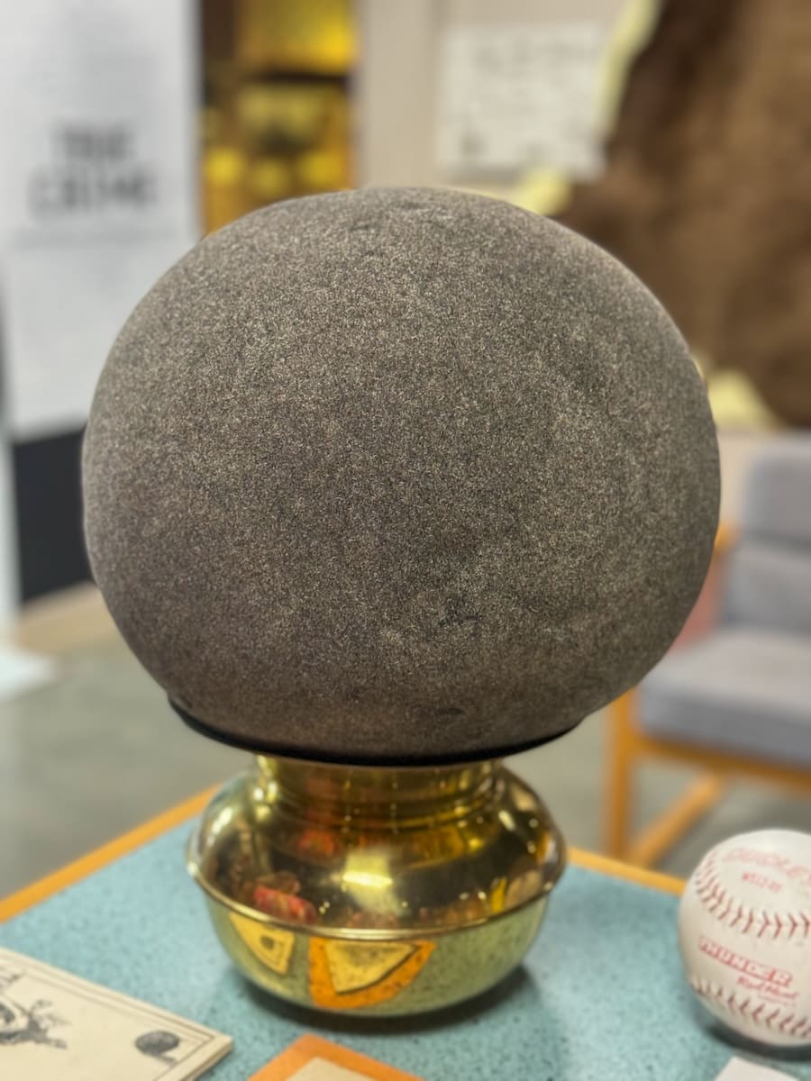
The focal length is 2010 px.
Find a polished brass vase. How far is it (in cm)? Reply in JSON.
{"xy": [375, 881], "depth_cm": 108.7}
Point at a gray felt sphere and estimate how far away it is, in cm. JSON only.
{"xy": [400, 477], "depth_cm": 100.3}
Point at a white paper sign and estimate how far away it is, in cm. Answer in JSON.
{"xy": [521, 98], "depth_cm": 307.3}
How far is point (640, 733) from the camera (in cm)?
189.8
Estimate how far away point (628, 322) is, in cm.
105.1
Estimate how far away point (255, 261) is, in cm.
104.1
